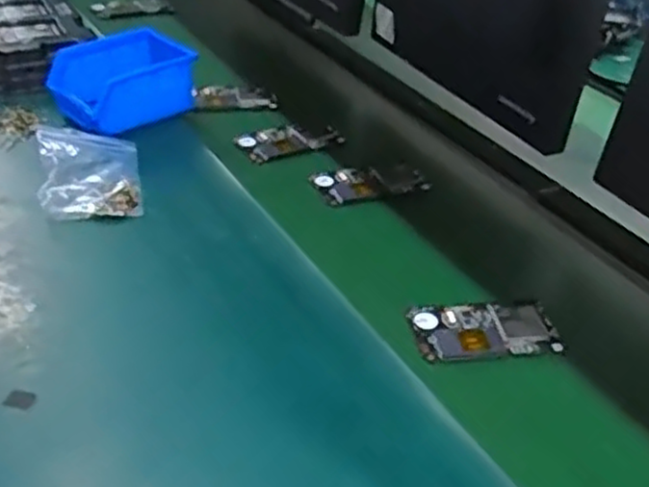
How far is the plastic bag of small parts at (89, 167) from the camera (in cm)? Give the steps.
Edges: (37, 194), (142, 194)
Physical size: about 10.5 cm
Size in the image = 142 - 37 = 105 px
Focal length: about 730 px
Depth = focal length * physical size / size in the image = 730 * 10.5 / 105 = 73.0 cm
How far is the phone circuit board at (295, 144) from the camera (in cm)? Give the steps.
Edges: (233, 141), (344, 139)
Physical size: about 13.3 cm
Size in the image = sqrt((344 - 233)^2 + (141 - 139)^2) = 111 px
Depth = focal length * physical size / size in the image = 730 * 13.3 / 111 = 87.5 cm
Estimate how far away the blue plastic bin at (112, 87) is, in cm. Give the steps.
Edges: (52, 96), (198, 55)
Physical size: about 17.6 cm
Size in the image = sqrt((198 - 52)^2 + (96 - 55)^2) = 152 px
Depth = focal length * physical size / size in the image = 730 * 17.6 / 152 = 84.5 cm
